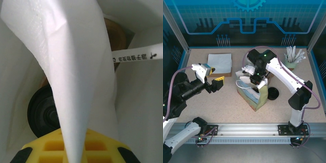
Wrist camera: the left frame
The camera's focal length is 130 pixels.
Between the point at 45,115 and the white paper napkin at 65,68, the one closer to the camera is the white paper napkin at 65,68.
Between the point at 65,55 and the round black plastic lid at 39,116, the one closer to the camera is the point at 65,55.
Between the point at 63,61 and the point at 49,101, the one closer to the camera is the point at 63,61.
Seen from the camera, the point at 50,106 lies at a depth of 16.9 cm.
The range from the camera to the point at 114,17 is 19.4 cm.
